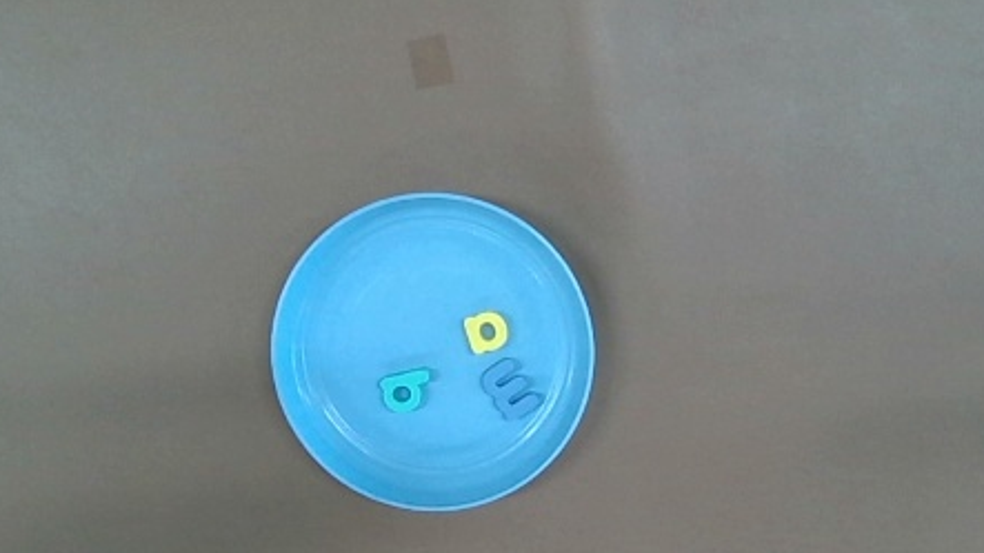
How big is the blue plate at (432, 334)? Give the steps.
True size ~ 19.8 cm
Opposite edges: (272, 352), (594, 352)
Size in pixels = 594 - 272 = 322 px
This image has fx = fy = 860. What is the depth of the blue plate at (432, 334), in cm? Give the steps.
Depth = focal length * true size / size in pixels = 860 * 19.8 / 322 = 52.9 cm
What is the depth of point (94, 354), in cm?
55.2
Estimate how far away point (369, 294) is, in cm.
54.1
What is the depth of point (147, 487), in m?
0.565
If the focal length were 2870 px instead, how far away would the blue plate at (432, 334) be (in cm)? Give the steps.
Depth = focal length * true size / size in pixels = 2870 * 19.8 / 322 = 176.5 cm
